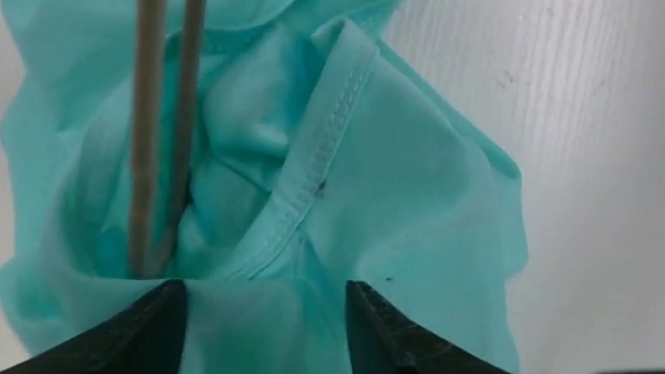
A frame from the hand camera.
How big is the sideways gap from the hand to the teal t-shirt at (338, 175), and which way, in centimetres?
Answer:
right 2.7
